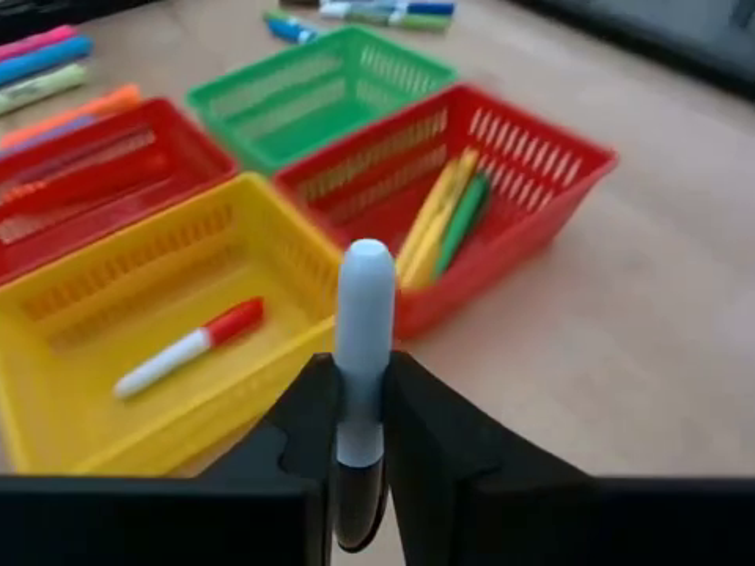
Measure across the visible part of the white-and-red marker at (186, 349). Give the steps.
Actual size ~ 8.5 cm
Endpoints: (115, 389), (262, 307)
Size in the image = sqrt((262 - 115)**2 + (389 - 307)**2) = 168 px
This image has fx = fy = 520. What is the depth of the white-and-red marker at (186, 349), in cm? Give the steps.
Distance = focal length * actual size / size in the image = 520 * 8.5 / 168 = 26.3 cm
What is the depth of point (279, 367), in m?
0.215
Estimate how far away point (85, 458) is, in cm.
23.1
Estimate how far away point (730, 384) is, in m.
0.238
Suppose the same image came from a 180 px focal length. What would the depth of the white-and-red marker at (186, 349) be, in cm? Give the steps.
Distance = focal length * actual size / size in the image = 180 * 8.5 / 168 = 9.1 cm
